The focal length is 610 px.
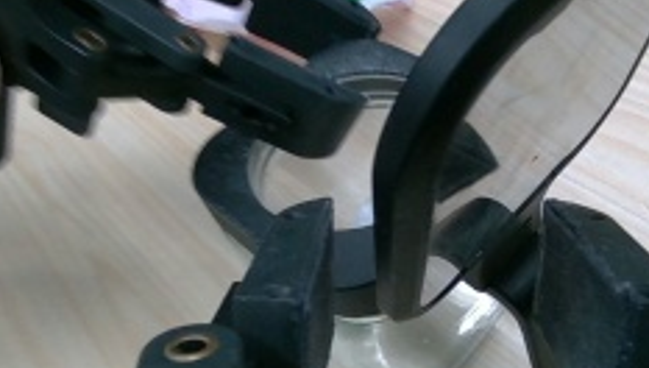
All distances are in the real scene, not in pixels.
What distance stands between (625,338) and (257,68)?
0.374 feet

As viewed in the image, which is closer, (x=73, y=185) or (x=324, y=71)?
(x=324, y=71)

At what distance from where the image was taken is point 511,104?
0.073 meters

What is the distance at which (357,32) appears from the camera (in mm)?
198

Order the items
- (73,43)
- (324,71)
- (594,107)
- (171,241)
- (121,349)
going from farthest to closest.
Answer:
(171,241) → (121,349) → (324,71) → (73,43) → (594,107)

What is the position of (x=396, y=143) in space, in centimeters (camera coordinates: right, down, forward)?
(0.9, -0.5, 7.0)

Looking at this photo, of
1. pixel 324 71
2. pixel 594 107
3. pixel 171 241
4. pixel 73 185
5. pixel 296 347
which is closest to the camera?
pixel 296 347

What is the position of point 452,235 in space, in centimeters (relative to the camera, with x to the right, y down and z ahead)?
(2.0, 0.8, 9.1)

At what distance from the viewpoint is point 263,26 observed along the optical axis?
0.666 ft

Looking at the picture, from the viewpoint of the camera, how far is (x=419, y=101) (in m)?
0.067

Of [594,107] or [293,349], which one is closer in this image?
[293,349]

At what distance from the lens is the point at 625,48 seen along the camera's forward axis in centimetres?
8.3

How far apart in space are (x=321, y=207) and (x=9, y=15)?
3.72 inches

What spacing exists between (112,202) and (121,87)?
0.491 ft

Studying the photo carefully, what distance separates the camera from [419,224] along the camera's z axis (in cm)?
8.0

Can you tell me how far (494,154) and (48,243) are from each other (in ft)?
0.836

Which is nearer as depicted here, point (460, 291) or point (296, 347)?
point (296, 347)

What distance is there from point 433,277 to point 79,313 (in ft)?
0.653

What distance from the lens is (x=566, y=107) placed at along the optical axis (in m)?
0.085

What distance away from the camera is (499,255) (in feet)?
0.402

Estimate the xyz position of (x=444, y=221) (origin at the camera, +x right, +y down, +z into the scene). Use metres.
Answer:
(0.017, 0.005, 0.085)

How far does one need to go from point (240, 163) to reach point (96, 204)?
14.7cm

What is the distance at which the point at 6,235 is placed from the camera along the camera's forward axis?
29.7 centimetres
